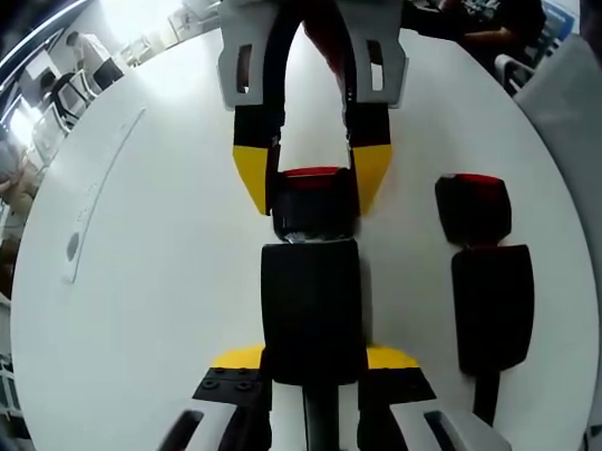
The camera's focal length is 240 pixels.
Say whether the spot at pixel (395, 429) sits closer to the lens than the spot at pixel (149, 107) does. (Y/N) Y
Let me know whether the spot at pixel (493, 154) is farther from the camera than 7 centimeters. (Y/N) Y
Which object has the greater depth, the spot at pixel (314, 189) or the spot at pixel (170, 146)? My answer is the spot at pixel (170, 146).
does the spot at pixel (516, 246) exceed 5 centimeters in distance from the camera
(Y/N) Y
